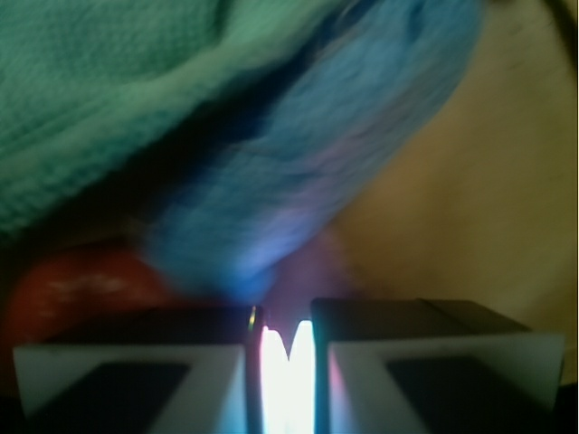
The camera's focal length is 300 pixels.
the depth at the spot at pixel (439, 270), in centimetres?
It's roughly 9 cm from the lens.
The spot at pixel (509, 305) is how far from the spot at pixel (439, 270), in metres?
Straight line: 0.03 m.
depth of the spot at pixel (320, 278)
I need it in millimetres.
88 mm.
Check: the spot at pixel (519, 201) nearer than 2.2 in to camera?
no
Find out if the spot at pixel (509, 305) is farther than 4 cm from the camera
yes
